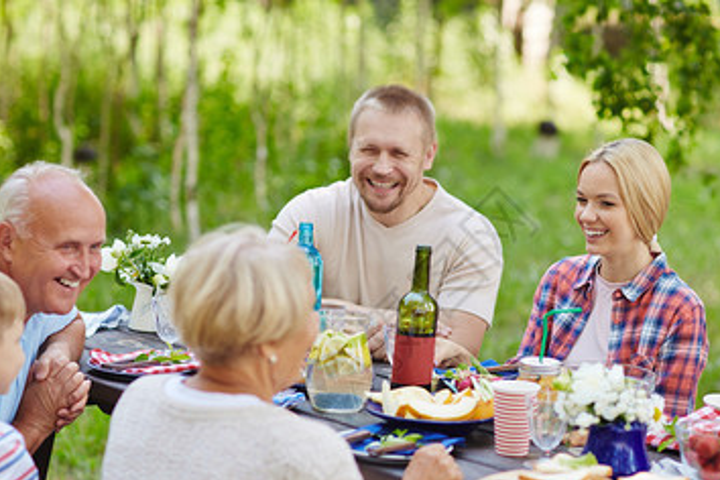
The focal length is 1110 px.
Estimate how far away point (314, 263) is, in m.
3.277
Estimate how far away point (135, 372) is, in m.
2.982
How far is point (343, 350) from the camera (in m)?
2.740
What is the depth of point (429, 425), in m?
2.555
